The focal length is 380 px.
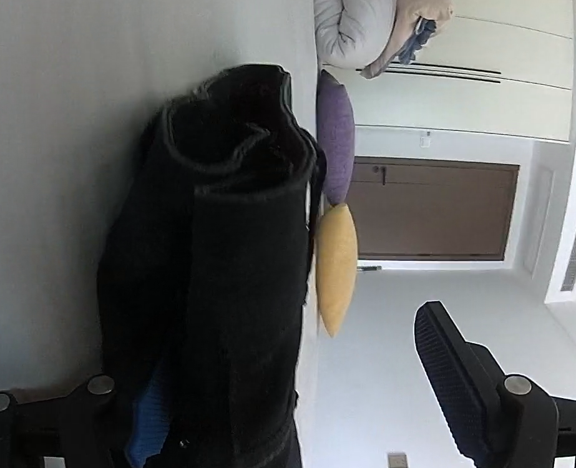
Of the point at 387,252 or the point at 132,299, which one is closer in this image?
the point at 132,299

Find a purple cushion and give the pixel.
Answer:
(337, 136)

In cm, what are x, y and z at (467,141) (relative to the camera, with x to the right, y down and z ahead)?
(151.8, -77.2, 297.7)

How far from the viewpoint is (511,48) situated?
2315 millimetres

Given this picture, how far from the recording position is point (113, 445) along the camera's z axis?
0.064 meters

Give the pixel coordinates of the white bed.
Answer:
(40,24)

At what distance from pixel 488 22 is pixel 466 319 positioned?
2.329m

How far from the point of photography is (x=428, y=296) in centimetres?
314.4

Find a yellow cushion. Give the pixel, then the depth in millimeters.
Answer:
[336,267], 1359 millimeters

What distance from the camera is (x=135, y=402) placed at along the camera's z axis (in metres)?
0.076

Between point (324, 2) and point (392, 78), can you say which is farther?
point (392, 78)

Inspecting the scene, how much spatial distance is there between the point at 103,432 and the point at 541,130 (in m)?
3.307

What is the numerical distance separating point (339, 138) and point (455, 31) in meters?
1.881

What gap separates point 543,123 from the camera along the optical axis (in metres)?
2.494

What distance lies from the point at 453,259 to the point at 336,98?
2675mm

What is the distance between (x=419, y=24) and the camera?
1.006m

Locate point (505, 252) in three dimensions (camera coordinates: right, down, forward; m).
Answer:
(2.093, 0.206, 3.323)

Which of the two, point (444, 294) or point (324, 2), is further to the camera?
point (444, 294)

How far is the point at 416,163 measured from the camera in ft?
10.296

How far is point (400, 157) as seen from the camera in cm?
312.8
